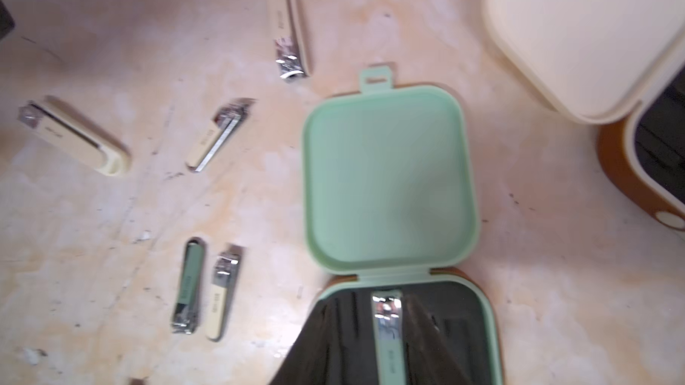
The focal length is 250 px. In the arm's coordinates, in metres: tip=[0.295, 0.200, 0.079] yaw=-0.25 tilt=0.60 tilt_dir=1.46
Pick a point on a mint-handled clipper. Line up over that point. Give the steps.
Mint-handled clipper: pixel (184, 318)
Where the gripper would land: (373, 278)
Error right in the image ≈ -0.131 m
Error up in the image ≈ -0.029 m
Image right, in the arm's axes = (cos(yaw), sin(yaw)) = (cos(-0.25), sin(-0.25)) = (0.969, -0.247)
Image up, in the arm's axes = (-sin(yaw), cos(yaw)) = (0.247, 0.969)
Move = error right × image right + error up × image up = -0.131 × (0.969, -0.247) + (-0.029) × (0.247, 0.969) = (-0.134, 0.004) m
Goal = tip + move = (0.295, 0.200) + (-0.134, 0.004) = (0.161, 0.204) m
Length of the move = √((-0.134)² + 0.004²) = 0.134 m
Lined up to begin with (within 0.02 m)? 0.134 ≥ 0.02, so no
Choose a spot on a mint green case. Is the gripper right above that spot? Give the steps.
Mint green case: pixel (390, 213)
Where the gripper would land: (373, 278)
Error right in the image ≈ 0.011 m
Error up in the image ≈ 0.038 m
Image right, in the arm's axes = (cos(yaw), sin(yaw)) = (cos(-0.25), sin(-0.25)) = (0.969, -0.247)
Image up, in the arm's axes = (-sin(yaw), cos(yaw)) = (0.247, 0.969)
Move = error right × image right + error up × image up = 0.011 × (0.969, -0.247) + 0.038 × (0.247, 0.969) = (0.020, 0.034) m
Goal = tip + move = (0.295, 0.200) + (0.020, 0.034) = (0.315, 0.234) m
Length of the move = √(0.020² + 0.034²) = 0.039 m
Lined up (within 0.02 m)? 0.039 ≥ 0.02, so no
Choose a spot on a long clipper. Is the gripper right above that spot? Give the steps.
Long clipper: pixel (79, 146)
Where the gripper would land: (373, 278)
Error right in the image ≈ -0.230 m
Error up in the image ≈ 0.085 m
Image right, in the arm's axes = (cos(yaw), sin(yaw)) = (cos(-0.25), sin(-0.25)) = (0.969, -0.247)
Image up, in the arm's axes = (-sin(yaw), cos(yaw)) = (0.247, 0.969)
Move = error right × image right + error up × image up = -0.230 × (0.969, -0.247) + 0.085 × (0.247, 0.969) = (-0.202, 0.139) m
Goal = tip + move = (0.295, 0.200) + (-0.202, 0.139) = (0.093, 0.339) m
Length of the move = √((-0.202)² + 0.139²) = 0.245 m
Lined up (within 0.02 m)? 0.245 ≥ 0.02, so no
